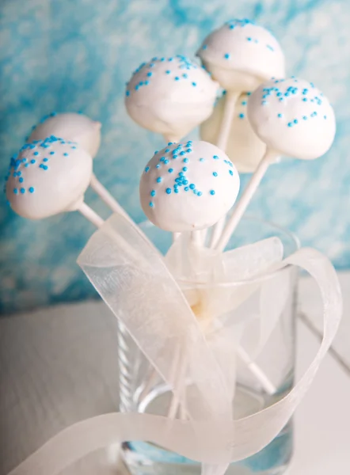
please estimate depth for the plain white cake pop at <188, 186>
(in millimeters) No need to be exact. Answer: Roughly 356 mm.
would the white cake pop at <285, 132> be more than 20 mm across Answer: Yes
Tell me if the plain white cake pop at <188, 186> would slide into a 20 mm opening without touching the sides. Answer: No
